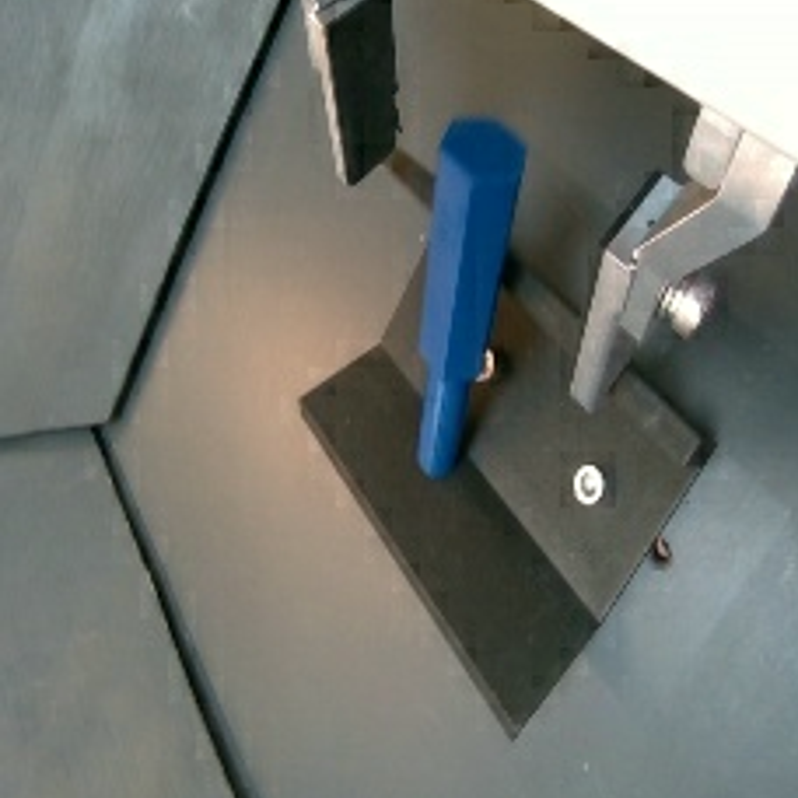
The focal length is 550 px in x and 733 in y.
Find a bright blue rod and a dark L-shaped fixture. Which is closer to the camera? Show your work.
Bright blue rod: at (456, 295), depth ≈ 14.5 cm
Dark L-shaped fixture: at (526, 526), depth ≈ 19.4 cm
Depths: 14.5 < 19.4
Closer to the camera: bright blue rod
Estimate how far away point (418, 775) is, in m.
0.217
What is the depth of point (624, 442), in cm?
17.9
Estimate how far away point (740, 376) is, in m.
0.169
